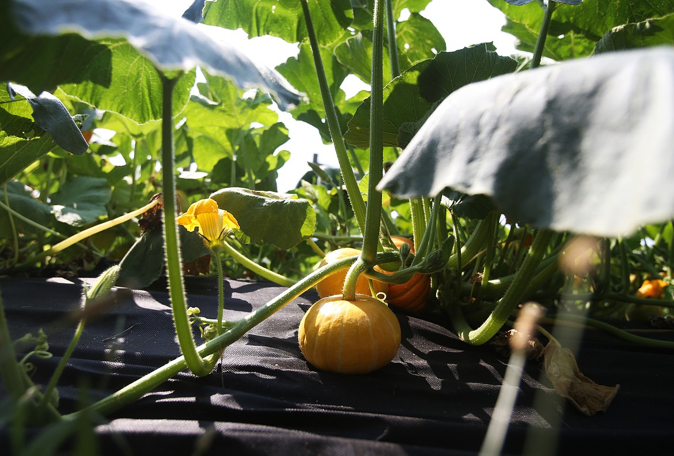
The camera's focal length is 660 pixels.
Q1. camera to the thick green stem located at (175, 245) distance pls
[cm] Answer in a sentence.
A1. In camera coordinates, the thick green stem located at (175, 245) has a depth of 69.0 centimeters.

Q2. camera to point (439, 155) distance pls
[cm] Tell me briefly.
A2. The scene depth at point (439, 155) is 63.9 centimeters.

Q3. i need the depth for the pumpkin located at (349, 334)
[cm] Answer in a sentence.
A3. The picture puts the pumpkin located at (349, 334) at a depth of 85.7 centimeters.

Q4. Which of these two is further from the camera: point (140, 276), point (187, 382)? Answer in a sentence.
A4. Of the pair point (140, 276) and point (187, 382), the one farther out is point (140, 276).

